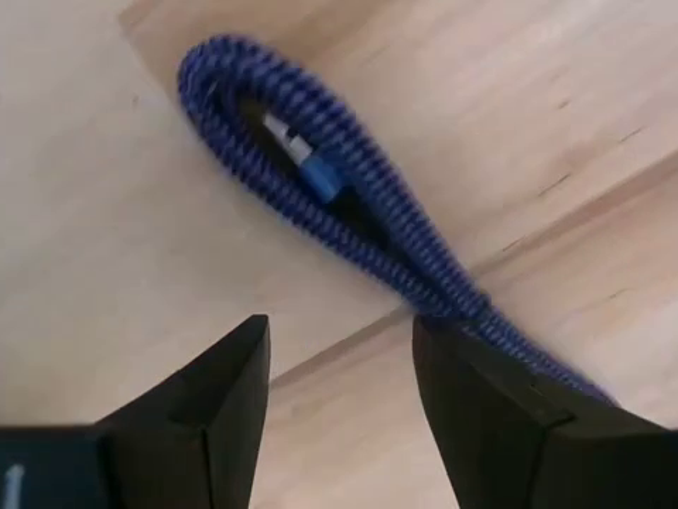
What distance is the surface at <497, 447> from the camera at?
72 mm
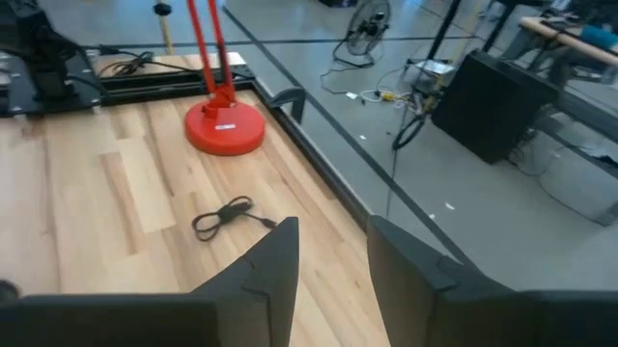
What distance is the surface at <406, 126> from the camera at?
2400 mm
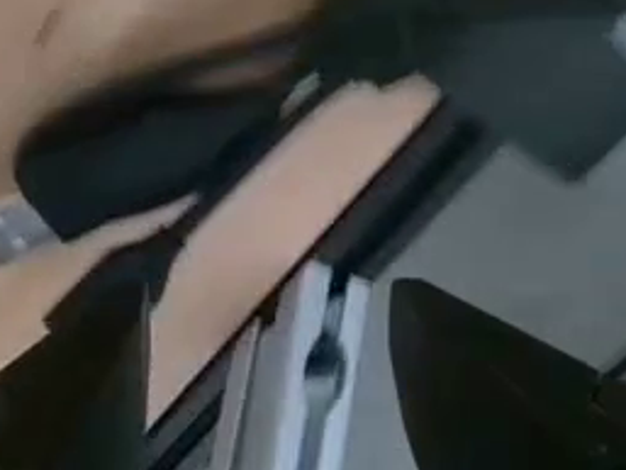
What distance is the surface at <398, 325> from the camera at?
108 mm
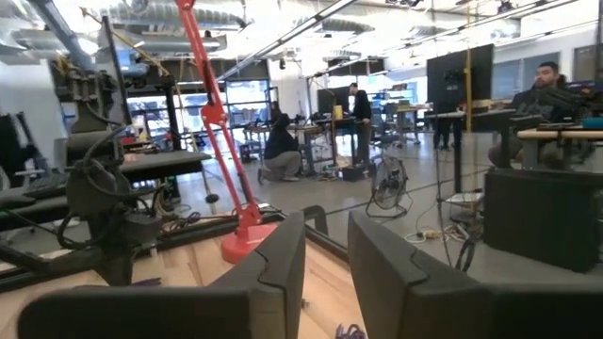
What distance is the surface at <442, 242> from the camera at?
2481 mm
